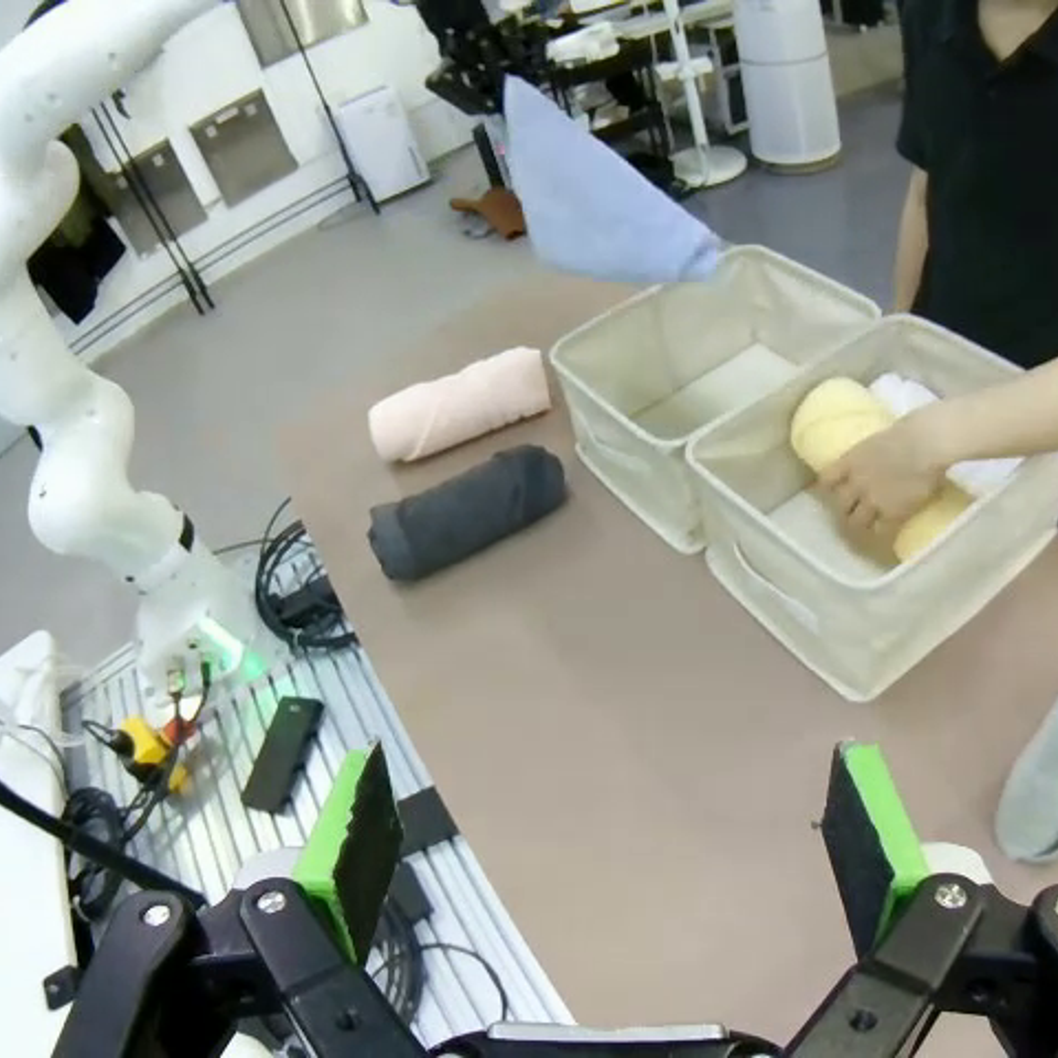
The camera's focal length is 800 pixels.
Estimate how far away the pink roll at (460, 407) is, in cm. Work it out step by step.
Real span: about 7.8 cm
Edge pixels: (448, 375), (471, 437)
Apparent span = sqrt((471 - 448)^2 + (437 - 375)^2) = 66 px
Distance = focal length * real span / apparent span = 800 * 7.8 / 66 = 94.5 cm
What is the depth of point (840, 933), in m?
0.504
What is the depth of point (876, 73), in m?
3.779
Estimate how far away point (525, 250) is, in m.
3.148
